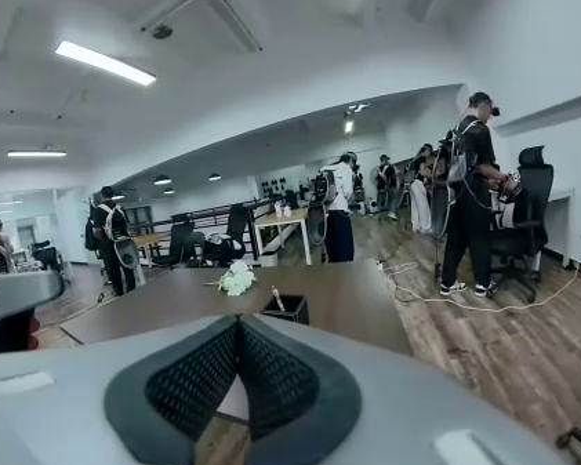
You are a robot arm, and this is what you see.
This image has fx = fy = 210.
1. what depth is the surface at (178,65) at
Approximately 2.69m.
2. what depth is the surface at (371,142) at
Approximately 5.49m.
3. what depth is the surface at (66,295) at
Approximately 2.64m.
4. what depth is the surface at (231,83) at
Approximately 2.99m.
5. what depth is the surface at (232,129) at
Approximately 3.18m.
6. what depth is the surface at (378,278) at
Approximately 0.91m.
